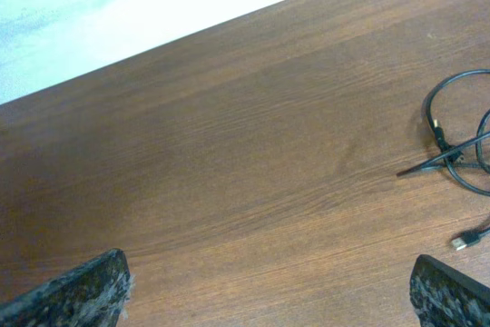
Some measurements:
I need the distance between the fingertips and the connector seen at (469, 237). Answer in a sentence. It's 0.371 metres.
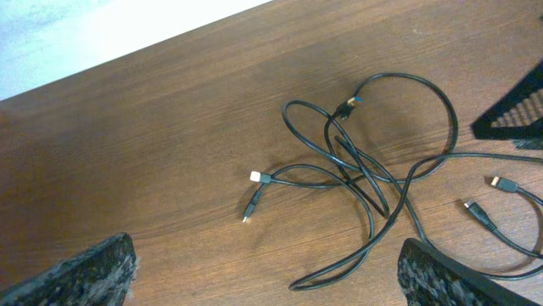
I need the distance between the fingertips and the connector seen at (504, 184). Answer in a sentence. It's 0.412 metres.
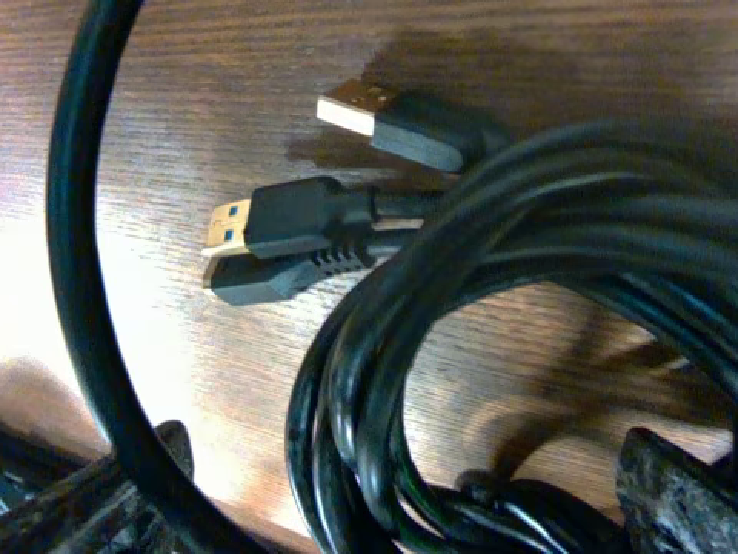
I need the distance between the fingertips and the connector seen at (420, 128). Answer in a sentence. It's 0.061 metres.
